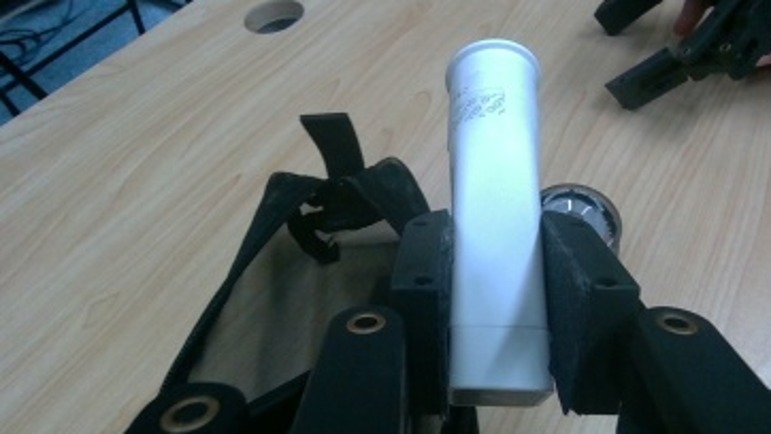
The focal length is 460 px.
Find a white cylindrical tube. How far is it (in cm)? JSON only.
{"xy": [499, 377], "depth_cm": 8.9}
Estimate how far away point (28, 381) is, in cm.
21.8
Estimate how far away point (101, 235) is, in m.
0.264
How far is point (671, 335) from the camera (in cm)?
7.0
